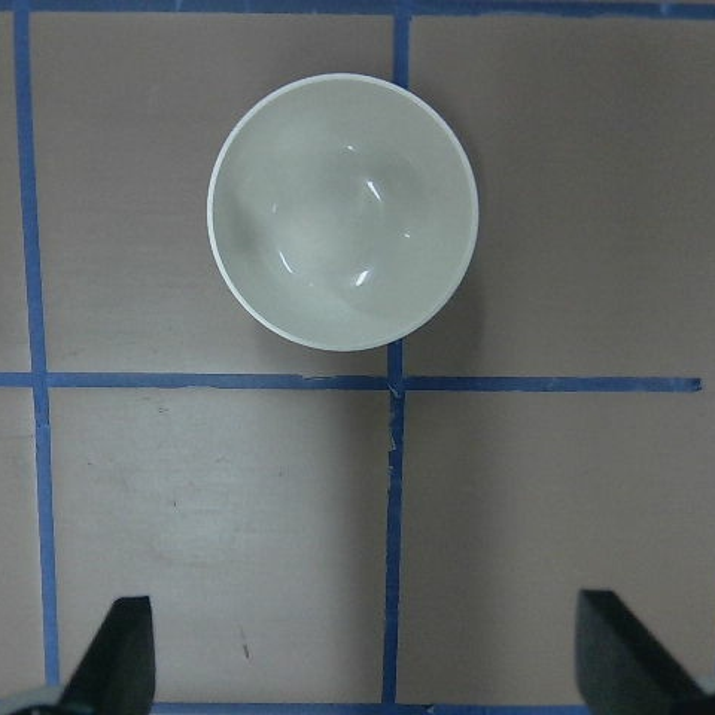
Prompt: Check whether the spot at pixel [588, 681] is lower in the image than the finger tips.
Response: yes

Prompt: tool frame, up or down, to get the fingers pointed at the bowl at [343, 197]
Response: up

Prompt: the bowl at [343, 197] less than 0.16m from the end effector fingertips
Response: no

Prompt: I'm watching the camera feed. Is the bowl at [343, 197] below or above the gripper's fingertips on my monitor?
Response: above

